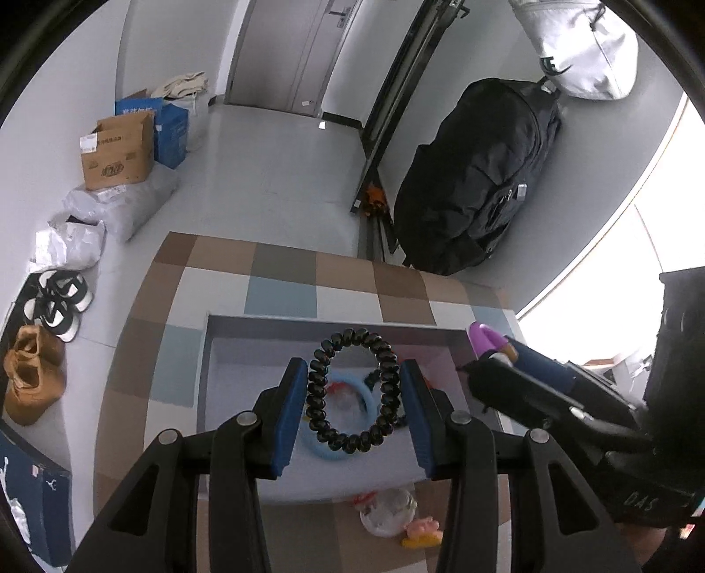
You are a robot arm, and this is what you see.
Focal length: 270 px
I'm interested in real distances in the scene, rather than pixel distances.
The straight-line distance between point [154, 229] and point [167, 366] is 831 mm.
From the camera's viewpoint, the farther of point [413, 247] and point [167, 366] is point [413, 247].
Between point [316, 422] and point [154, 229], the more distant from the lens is point [154, 229].
